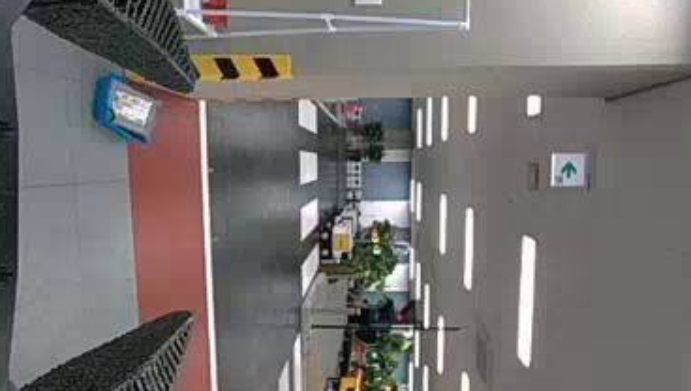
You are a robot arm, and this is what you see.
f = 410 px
### What is the range offset of the spot at <340, 363> behind the spot at <628, 132>? (in meters) Reply in plain English.
Subtracting the depth of the spot at <628, 132> from that of the spot at <340, 363> gives 9.70 metres.

### Can you tell me whether the spot at <308, 115> or the spot at <509, 74> is closer to the camera? Reply in plain English.
Out of the spot at <308, 115> and the spot at <509, 74>, closest to the camera is the spot at <509, 74>.

### I want to know how far the spot at <686, 375> is from the camera. (in meters) Reply in plain English.
The z-distance from the camera to the spot at <686, 375> is 1.88 metres.

